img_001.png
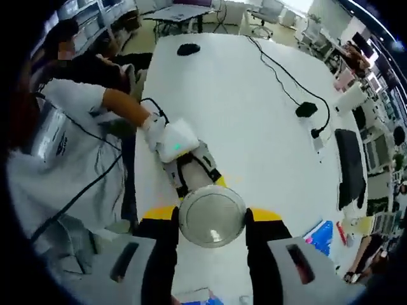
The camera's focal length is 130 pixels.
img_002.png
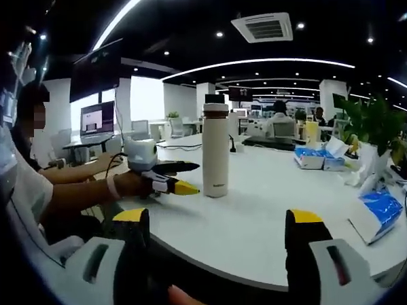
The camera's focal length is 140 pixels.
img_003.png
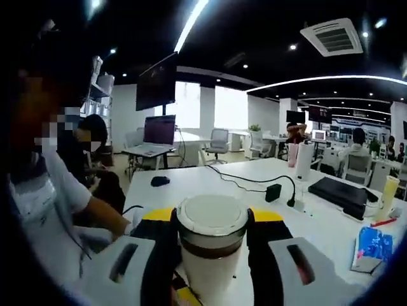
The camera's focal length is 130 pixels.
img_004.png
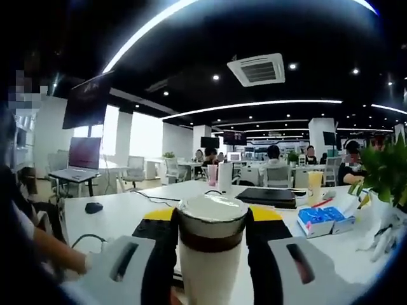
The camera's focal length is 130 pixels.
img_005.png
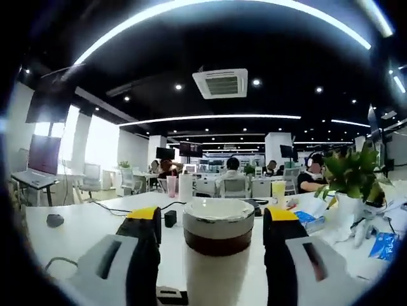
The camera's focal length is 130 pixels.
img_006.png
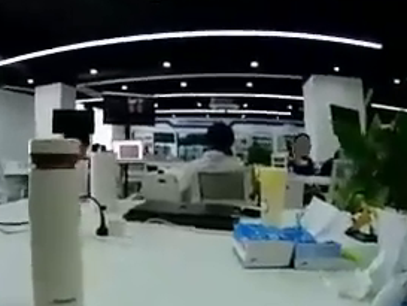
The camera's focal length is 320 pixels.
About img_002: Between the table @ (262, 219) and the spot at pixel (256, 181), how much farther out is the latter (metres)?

0.168 m.

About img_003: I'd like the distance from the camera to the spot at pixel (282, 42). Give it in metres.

1.844 m, roughly.

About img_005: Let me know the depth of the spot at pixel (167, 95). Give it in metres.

Roughly 3.250 m from the viewpoint.

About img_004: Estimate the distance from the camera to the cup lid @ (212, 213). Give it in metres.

About 0.092 m.

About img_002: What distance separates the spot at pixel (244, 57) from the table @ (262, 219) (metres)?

Looks like 4.722 m.

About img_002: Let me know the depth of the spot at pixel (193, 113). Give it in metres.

6.797 m, roughly.

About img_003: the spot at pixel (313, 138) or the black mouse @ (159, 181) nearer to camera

It's the black mouse @ (159, 181).

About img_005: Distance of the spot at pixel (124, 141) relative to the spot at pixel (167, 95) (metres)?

My estimate is 3.442 m.

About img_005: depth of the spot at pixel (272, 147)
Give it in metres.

About 5.110 m.

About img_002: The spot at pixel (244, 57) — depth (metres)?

About 3.625 m.

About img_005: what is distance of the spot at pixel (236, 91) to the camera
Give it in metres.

Its depth is about 2.621 m.

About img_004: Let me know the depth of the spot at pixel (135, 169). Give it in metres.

That's 2.812 m.

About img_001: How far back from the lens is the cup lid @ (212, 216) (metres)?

It's about 0.093 m away.

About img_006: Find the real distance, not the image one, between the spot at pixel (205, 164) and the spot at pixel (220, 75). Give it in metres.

Approximately 3.672 m.

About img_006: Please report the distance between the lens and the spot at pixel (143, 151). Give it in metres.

Around 3.608 m.

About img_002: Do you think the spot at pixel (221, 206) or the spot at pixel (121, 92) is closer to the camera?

The spot at pixel (221, 206) is the nearer one.

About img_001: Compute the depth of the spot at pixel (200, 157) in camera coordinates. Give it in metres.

It's about 0.276 m away.

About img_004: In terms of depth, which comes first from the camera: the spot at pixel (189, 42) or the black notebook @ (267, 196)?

Pretty sure it's the black notebook @ (267, 196).

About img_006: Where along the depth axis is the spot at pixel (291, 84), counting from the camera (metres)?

That's 6.177 m.

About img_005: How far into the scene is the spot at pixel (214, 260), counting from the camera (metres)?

That's 0.071 m.

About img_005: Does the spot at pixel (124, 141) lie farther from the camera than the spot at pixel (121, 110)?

Yep

